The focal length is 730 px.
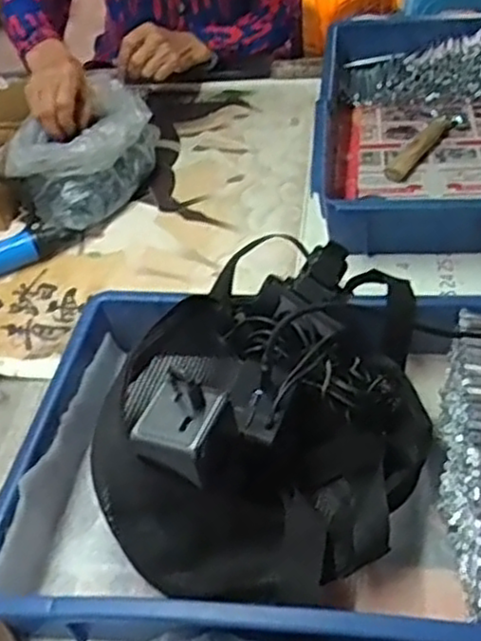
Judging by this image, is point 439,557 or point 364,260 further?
point 364,260

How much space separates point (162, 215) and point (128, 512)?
1.317 feet

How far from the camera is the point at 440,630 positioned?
0.411 meters

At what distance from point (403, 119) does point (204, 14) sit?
39.4 centimetres

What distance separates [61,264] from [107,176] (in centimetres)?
11.5

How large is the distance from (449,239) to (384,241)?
0.067m

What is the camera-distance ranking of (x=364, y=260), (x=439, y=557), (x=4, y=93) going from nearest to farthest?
(x=439, y=557) < (x=364, y=260) < (x=4, y=93)

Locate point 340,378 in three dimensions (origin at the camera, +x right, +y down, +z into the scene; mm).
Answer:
(77, 44, 553)

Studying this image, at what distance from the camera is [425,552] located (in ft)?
1.676

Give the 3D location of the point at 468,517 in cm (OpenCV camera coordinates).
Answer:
(14.7, 12.7, 46.2)

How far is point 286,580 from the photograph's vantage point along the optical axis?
470 mm

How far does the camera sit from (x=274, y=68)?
1039 mm

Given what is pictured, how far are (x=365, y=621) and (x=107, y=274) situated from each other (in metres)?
0.469

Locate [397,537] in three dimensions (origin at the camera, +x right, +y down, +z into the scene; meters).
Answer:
(0.116, 0.160, 0.533)

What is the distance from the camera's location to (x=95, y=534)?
56.1cm

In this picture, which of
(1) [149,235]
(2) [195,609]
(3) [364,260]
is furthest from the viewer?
(1) [149,235]

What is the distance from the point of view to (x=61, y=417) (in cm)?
58.0

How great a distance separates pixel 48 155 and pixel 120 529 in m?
0.447

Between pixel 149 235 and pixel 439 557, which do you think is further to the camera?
pixel 149 235

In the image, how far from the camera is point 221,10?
1.102 m

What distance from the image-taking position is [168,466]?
0.466 metres

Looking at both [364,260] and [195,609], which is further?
[364,260]

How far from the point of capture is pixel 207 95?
1017 millimetres
